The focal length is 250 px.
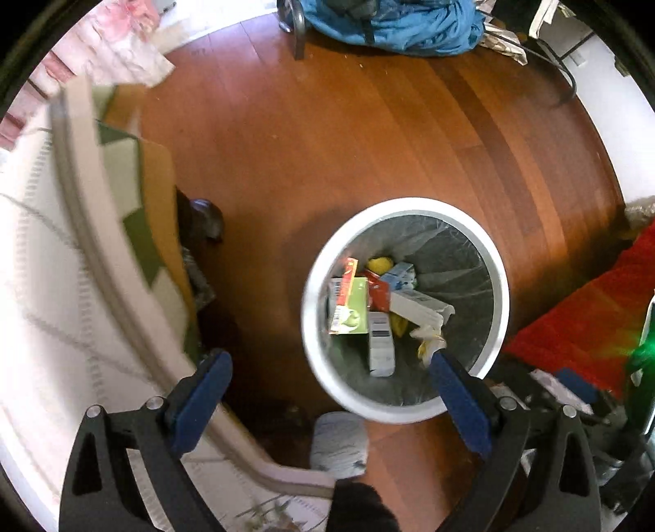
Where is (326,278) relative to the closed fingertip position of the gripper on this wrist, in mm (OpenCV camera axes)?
(-2, -34, 113)

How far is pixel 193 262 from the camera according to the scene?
41.5cm

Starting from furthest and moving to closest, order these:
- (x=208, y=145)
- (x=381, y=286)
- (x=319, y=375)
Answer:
1. (x=208, y=145)
2. (x=381, y=286)
3. (x=319, y=375)

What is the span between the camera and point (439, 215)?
9.84 inches

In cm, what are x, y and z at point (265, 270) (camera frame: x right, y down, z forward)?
(-13.0, -1.3, 50.1)

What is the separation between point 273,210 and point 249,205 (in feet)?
0.179

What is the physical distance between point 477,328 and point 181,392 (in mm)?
332

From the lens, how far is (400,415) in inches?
9.56

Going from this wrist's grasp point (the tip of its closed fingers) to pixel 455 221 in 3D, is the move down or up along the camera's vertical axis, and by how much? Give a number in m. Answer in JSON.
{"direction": "up", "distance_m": 0.097}

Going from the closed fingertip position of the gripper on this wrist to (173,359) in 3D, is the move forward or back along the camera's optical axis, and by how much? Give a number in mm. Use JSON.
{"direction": "forward", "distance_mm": 35}

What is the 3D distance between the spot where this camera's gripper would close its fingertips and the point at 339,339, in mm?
233

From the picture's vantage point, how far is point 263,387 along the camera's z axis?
19.68 inches

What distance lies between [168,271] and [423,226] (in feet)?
1.017

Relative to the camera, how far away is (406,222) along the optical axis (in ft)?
0.916

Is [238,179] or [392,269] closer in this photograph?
[392,269]

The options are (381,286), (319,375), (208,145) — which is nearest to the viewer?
(319,375)

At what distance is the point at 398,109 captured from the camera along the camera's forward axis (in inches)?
20.58

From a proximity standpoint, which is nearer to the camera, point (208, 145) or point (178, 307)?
point (178, 307)

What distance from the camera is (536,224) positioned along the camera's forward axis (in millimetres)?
555

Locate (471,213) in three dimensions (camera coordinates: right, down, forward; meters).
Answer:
(0.353, -0.159, 0.536)

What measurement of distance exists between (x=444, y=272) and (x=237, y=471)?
0.372 m

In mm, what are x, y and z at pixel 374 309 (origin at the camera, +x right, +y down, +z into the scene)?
(81, 58, 440)

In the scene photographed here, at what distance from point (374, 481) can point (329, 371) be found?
0.562 m

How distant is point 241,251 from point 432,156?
0.501 metres

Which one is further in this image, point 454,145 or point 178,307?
point 454,145

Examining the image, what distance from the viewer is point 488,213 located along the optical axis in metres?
0.540

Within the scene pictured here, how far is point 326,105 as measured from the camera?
509 mm
